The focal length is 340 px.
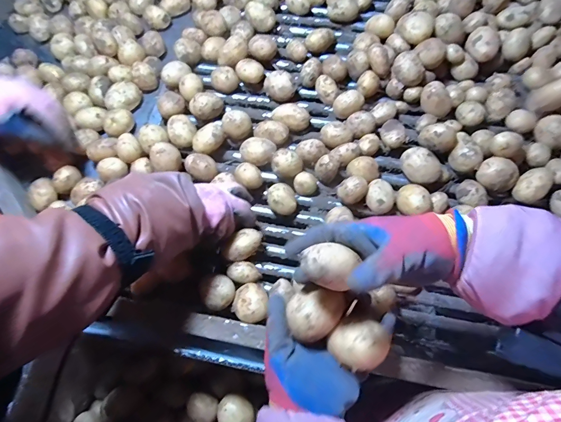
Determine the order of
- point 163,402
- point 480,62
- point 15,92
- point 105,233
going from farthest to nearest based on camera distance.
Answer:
1. point 480,62
2. point 163,402
3. point 15,92
4. point 105,233

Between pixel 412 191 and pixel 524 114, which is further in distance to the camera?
pixel 524 114

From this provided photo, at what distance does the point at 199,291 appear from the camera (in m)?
0.482

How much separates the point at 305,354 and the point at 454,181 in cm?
38.6

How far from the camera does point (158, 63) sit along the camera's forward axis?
2.157ft

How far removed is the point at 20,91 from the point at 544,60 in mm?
853

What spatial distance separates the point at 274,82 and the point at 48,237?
449mm

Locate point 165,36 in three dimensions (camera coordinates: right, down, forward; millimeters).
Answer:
(-241, -365, 703)

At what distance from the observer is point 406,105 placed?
601 mm

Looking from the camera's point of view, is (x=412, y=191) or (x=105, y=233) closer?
(x=105, y=233)

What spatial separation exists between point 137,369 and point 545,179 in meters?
0.686

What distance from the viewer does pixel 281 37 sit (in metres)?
0.689

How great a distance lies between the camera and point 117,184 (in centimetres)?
35.8

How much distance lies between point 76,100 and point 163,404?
0.542 m

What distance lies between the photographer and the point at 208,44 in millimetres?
643

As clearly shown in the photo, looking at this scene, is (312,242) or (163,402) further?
(163,402)

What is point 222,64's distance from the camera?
0.637m

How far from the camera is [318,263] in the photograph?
30.6 centimetres

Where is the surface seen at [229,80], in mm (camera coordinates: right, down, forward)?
(-94, -238, 615)

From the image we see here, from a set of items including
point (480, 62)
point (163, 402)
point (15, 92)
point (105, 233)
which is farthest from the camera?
point (480, 62)

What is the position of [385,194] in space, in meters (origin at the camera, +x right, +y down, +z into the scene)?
(0.159, -0.025, 0.509)

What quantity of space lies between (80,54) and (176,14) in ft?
0.694

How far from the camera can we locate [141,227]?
342mm
